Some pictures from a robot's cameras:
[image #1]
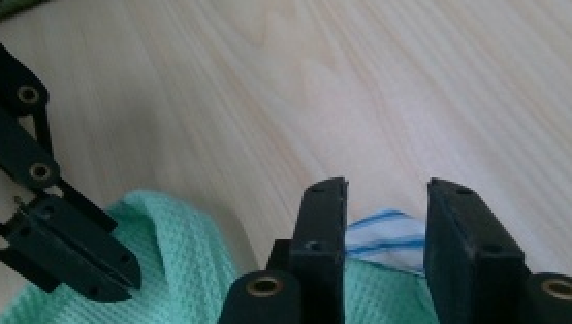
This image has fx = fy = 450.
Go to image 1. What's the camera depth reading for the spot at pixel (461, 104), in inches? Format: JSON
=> {"answer_in": 7.0}
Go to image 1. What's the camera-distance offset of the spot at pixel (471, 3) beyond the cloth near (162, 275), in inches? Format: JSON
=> {"answer_in": 1.4}
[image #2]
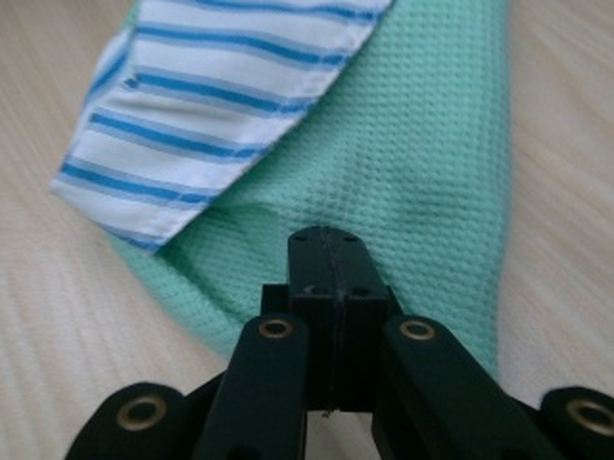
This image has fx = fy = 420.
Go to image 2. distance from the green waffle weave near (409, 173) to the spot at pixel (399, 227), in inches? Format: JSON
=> {"answer_in": 0.5}
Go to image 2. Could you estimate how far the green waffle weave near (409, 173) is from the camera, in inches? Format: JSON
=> {"answer_in": 3.9}
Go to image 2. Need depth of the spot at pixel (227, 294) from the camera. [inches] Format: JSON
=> {"answer_in": 3.8}
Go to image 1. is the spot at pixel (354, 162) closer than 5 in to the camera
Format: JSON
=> {"answer": false}
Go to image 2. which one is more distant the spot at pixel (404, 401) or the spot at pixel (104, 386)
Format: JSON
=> {"answer": "spot at pixel (104, 386)"}
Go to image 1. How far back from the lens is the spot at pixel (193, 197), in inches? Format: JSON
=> {"answer_in": 7.2}
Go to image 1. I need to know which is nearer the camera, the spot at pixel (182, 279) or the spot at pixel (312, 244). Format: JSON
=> {"answer": "spot at pixel (312, 244)"}
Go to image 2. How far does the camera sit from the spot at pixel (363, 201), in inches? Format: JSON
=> {"answer_in": 4.0}
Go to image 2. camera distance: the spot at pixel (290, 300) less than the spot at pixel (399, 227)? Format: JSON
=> {"answer": true}
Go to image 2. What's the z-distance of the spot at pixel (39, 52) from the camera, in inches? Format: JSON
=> {"answer_in": 6.0}
